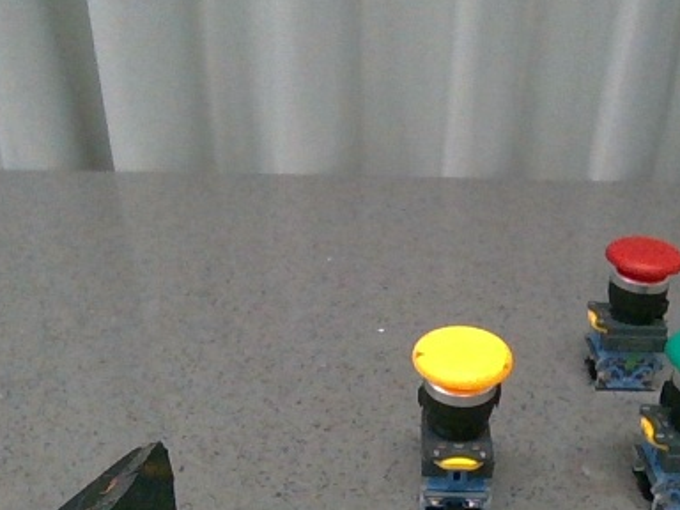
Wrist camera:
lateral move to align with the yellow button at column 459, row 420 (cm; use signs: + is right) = +2.2
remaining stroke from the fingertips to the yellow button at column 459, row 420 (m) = 0.135
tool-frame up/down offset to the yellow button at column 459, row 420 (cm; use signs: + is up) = -10.5
